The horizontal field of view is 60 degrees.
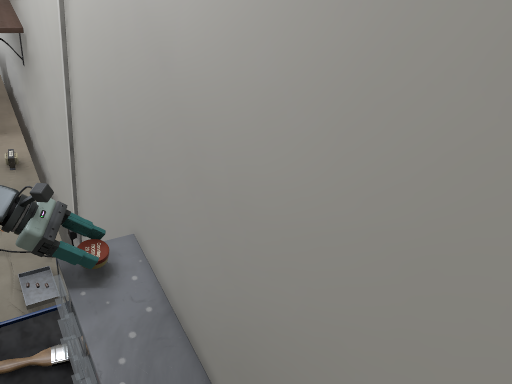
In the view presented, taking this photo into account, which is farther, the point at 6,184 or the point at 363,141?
the point at 6,184

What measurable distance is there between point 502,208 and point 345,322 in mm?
194

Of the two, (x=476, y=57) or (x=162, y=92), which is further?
(x=162, y=92)

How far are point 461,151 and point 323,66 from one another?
0.139 meters

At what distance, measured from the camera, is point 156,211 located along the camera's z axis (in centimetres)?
80.6

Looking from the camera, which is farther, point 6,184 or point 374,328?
point 6,184

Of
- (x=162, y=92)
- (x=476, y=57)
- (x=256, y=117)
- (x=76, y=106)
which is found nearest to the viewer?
(x=476, y=57)

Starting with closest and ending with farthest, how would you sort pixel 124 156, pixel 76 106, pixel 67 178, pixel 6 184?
pixel 124 156
pixel 76 106
pixel 67 178
pixel 6 184

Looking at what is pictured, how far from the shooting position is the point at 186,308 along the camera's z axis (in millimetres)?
773

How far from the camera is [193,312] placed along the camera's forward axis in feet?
2.452

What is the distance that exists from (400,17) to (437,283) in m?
0.185

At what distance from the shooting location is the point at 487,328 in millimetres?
288

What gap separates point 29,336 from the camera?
1.113 meters

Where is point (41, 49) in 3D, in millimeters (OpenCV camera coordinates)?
(-710, -472, 1474)

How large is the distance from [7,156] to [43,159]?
0.142 m

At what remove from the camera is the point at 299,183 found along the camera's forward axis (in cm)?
42.8

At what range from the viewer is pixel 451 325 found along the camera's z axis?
312mm

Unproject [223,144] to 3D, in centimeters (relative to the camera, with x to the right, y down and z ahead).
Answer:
(-3.9, -5.8, 54.1)

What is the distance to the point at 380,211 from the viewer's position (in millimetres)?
347

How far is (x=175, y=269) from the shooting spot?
781 millimetres

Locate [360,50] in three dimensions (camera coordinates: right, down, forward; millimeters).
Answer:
(78, -105, 331)

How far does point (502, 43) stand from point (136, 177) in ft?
2.376

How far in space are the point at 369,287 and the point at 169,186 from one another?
0.432 meters
